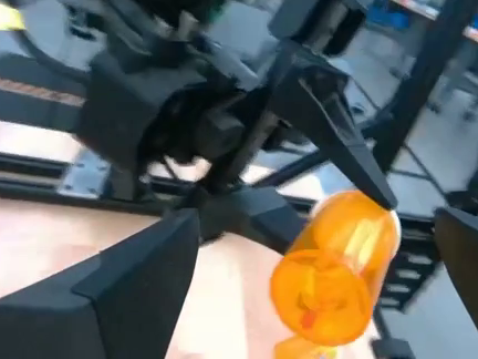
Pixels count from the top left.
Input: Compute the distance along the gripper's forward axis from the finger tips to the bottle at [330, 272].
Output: roughly 0.015 meters
